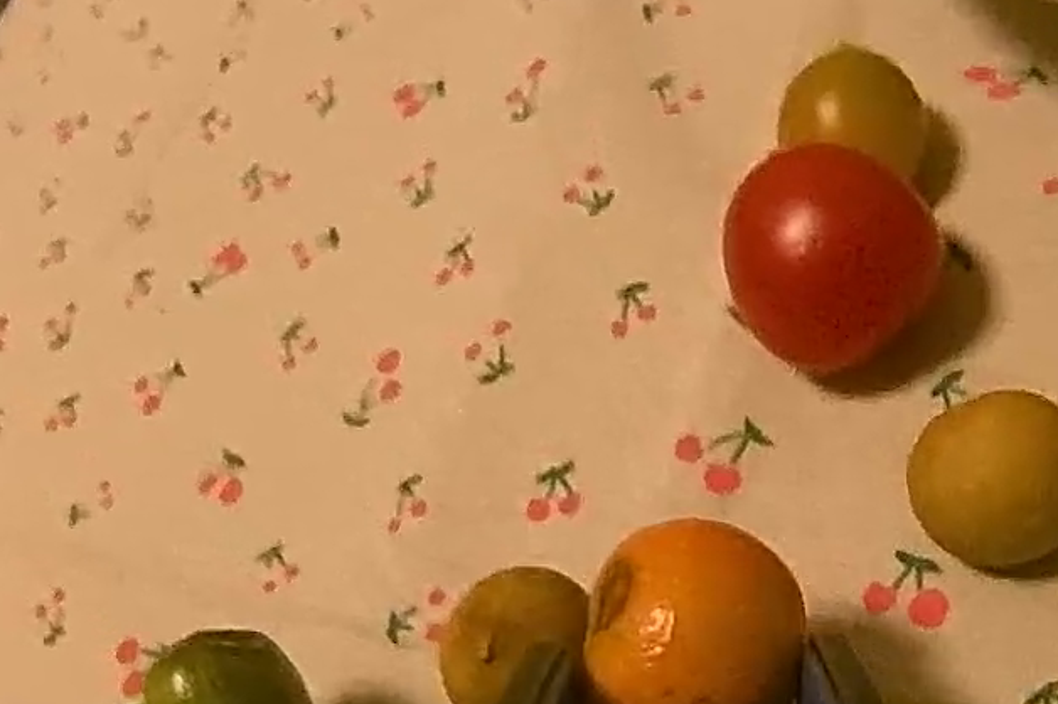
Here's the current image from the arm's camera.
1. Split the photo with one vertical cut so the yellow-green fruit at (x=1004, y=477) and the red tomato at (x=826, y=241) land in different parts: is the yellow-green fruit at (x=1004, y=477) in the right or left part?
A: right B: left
A
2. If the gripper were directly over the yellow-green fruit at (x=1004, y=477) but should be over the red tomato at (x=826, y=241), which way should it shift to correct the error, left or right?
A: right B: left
B
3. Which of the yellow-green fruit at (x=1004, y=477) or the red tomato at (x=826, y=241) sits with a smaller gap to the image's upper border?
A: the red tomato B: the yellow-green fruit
A
